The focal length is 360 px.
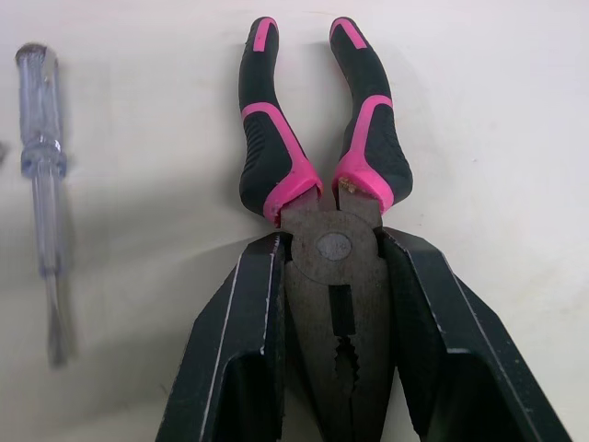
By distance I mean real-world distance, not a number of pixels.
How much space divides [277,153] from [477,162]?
78 mm

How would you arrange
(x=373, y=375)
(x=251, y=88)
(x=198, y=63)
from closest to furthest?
(x=373, y=375), (x=251, y=88), (x=198, y=63)

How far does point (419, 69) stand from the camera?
0.154 m

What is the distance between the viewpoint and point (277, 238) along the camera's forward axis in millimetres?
88

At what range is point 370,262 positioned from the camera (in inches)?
3.35

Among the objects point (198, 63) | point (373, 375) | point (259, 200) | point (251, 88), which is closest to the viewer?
point (373, 375)

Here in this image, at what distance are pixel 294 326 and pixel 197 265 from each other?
42mm

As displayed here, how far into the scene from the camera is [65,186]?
4.57 inches

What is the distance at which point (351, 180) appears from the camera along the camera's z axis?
3.92 inches

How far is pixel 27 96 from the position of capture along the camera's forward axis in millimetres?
122

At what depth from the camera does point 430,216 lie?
0.120 m

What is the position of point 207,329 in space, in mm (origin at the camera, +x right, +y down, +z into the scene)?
(-15, 19, 61)

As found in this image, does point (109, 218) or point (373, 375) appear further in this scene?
point (109, 218)

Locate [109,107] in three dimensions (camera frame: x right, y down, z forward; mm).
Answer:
(-71, -42, 136)

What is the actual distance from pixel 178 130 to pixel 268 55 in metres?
0.044

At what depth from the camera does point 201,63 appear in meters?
0.152

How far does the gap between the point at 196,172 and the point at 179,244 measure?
0.089ft

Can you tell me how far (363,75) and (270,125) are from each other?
1.85 inches

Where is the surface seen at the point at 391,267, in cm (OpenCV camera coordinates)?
(2.2, 1.1, 8.1)

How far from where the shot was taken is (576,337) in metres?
0.101

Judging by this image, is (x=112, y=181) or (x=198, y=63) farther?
(x=198, y=63)

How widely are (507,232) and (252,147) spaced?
87mm

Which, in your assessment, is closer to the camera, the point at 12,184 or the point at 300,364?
the point at 300,364
